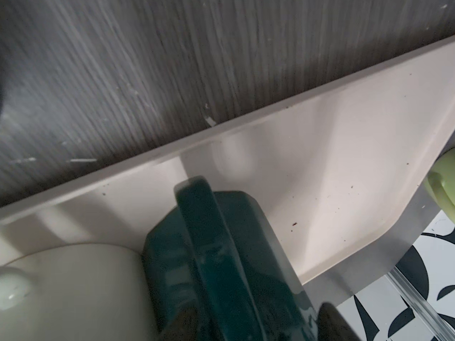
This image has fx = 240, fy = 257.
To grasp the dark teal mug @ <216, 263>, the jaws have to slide left.
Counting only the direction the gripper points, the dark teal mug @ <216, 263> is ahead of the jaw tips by one centimetre.
